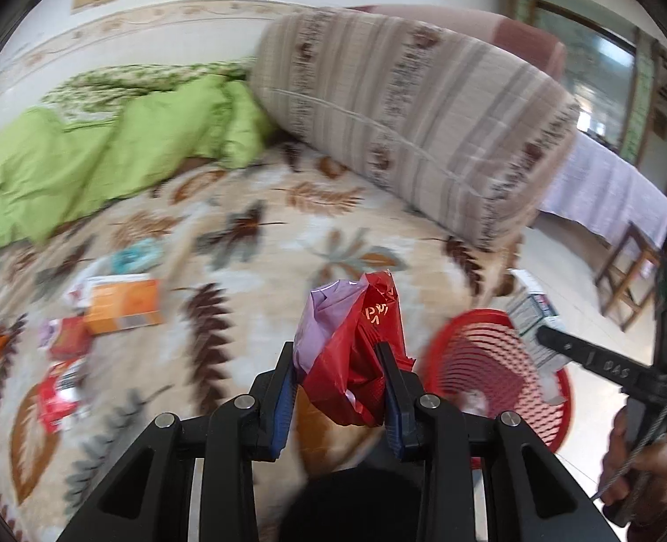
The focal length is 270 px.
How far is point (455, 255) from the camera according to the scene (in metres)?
0.40

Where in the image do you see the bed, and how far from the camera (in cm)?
[259, 250], 37.3 cm

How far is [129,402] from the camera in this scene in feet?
0.60

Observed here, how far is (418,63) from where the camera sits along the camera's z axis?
0.34 meters

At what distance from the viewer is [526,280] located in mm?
228

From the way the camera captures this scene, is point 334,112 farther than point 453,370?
Yes

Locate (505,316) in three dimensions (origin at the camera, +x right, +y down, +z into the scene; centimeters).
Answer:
(22.4, 5.8, 30.0)

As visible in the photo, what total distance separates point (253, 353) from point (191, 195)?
406 millimetres

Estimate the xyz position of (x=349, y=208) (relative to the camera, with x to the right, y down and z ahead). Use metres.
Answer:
(0.028, -0.114, 0.485)

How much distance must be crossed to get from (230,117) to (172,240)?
1.463 feet

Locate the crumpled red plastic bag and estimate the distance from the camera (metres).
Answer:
[361, 352], 0.093 metres

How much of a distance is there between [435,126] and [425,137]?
27mm

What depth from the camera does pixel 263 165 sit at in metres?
0.62

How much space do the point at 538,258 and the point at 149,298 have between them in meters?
1.65

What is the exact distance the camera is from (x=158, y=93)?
528mm

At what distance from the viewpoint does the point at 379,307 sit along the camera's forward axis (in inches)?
4.96

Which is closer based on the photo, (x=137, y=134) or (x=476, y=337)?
(x=476, y=337)

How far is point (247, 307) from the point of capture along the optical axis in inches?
11.44

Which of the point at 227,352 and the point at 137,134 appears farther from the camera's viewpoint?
the point at 137,134
